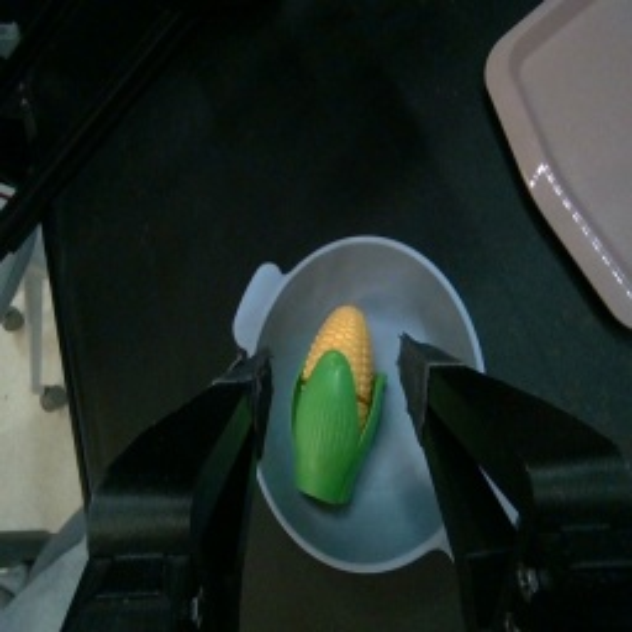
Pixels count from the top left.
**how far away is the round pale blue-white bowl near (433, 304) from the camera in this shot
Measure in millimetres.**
I'd estimate 190 millimetres.

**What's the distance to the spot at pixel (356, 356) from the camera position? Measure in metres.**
Close to 0.205 metres.

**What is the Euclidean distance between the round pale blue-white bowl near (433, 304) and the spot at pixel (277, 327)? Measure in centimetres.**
About 8.1 centimetres, straight-line.

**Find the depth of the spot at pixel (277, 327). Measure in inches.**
Looks like 8.2 inches.

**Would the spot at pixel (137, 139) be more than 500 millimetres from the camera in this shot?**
no

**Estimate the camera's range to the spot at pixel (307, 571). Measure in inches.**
8.8 inches.

